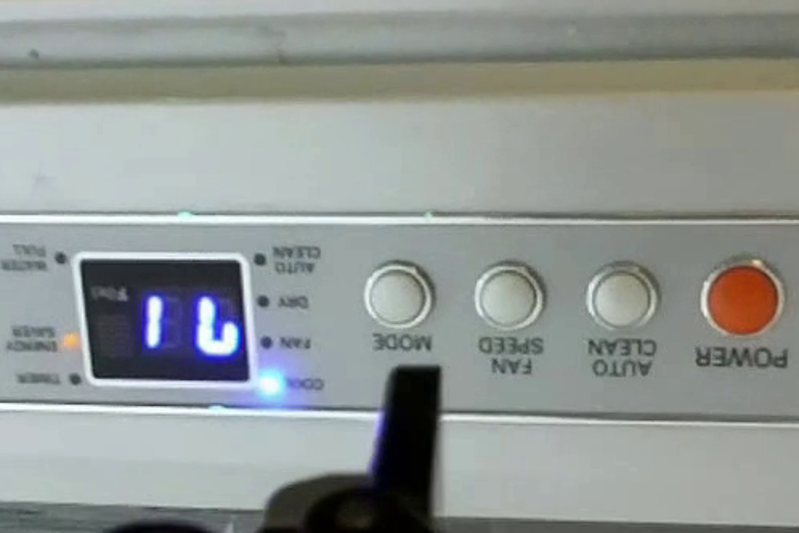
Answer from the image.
If only the left half of the picture were blacked out, would the display be mostly blacked out too? -> yes
Along the image's horizontal, which way should someone push the display to move it toward the orange button near 742,292, right or left? -> right
